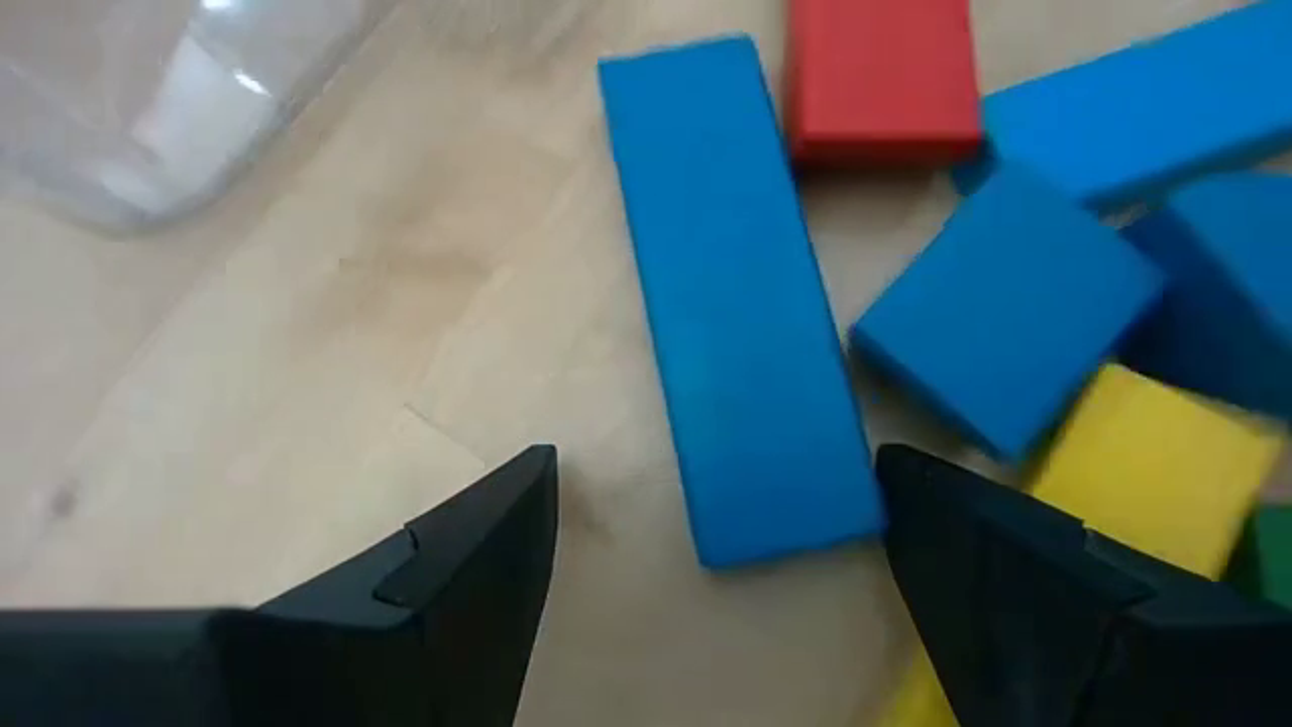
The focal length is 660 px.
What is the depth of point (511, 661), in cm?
8.6
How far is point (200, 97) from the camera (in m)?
0.14
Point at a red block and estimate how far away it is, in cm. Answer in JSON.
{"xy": [879, 79], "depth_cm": 10.9}
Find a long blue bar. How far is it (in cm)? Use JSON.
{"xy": [737, 406], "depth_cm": 10.0}
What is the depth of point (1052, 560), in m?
0.07
